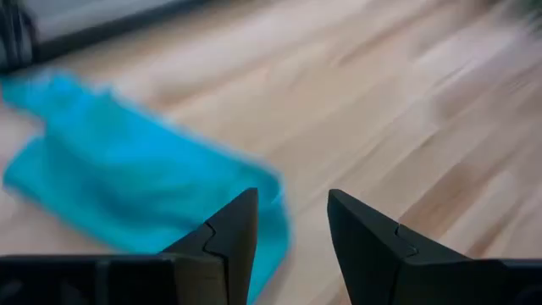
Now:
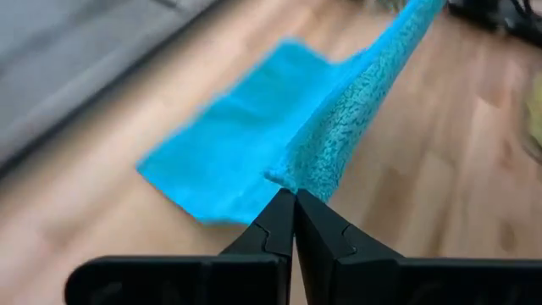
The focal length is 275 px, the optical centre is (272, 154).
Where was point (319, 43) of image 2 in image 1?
[435, 27]
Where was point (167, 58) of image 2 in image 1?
out of view
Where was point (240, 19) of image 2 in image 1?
out of view
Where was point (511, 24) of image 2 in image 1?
out of view
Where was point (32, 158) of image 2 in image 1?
[157, 22]
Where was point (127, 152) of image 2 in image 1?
[235, 51]
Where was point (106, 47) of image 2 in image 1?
out of view
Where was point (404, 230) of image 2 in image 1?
[452, 222]
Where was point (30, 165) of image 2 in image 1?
[154, 27]
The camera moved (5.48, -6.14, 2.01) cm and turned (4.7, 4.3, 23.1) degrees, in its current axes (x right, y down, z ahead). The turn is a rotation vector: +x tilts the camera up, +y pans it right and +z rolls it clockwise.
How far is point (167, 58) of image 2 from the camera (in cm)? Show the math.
Same point in image 1: out of view, so can't triangulate
Depth ≈ 36.8 cm
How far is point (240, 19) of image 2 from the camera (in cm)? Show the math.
Same point in image 1: out of view, so can't triangulate
Depth ≈ 42.6 cm
